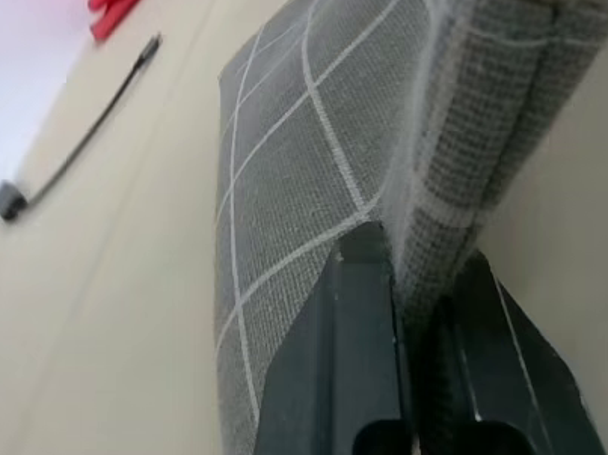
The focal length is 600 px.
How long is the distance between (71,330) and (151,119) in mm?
138

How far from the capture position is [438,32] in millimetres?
58

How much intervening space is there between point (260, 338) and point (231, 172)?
0.222ft

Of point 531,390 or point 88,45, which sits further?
point 88,45

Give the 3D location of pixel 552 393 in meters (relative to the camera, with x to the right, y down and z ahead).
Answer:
(0.026, 0.017, 0.060)

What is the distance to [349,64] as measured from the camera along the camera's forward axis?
0.14 m

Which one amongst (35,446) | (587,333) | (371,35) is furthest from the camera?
(35,446)

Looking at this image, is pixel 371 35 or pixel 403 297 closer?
pixel 403 297

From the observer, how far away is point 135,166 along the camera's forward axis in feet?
1.15

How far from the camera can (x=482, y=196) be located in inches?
2.40

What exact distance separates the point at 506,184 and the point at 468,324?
1.6 cm

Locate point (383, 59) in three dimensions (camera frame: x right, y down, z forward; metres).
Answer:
(0.017, -0.036, 0.126)

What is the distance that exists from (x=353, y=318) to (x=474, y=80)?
0.03 m

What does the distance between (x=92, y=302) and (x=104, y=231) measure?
0.05 metres

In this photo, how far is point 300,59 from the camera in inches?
6.37

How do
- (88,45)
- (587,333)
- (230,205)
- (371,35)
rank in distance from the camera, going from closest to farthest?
(587,333) → (371,35) → (230,205) → (88,45)

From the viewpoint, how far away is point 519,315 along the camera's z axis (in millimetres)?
67

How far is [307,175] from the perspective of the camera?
0.436ft

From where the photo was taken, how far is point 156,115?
0.37 metres

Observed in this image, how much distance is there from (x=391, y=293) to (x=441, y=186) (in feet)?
0.05

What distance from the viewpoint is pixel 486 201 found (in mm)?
61

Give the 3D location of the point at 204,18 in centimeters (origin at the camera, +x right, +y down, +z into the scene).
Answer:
(-6.7, -13.8, 39.0)

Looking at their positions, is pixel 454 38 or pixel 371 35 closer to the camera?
pixel 454 38
